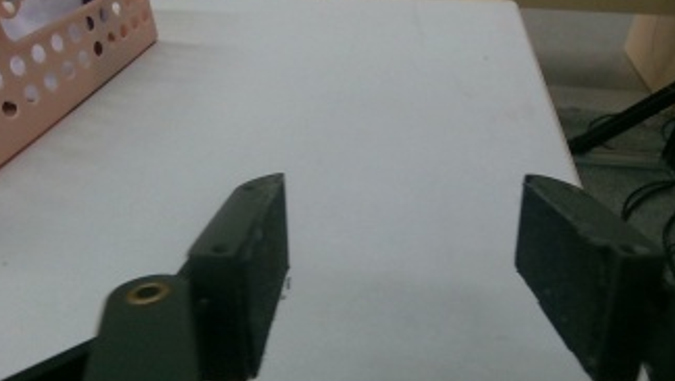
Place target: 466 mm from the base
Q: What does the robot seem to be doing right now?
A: The open gripper is held over the table with nothing between its jaws, so no clear task can be seen yet.
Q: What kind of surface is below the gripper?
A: It is a plain, flat white tabletop.
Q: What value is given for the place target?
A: 466 mm
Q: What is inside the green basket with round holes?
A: The basket is pink, not green.
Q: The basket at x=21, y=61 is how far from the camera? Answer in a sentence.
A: It's roughly 0.238 m from the lens.
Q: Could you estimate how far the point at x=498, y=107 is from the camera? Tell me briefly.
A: Roughly 0.251 m from the viewpoint.
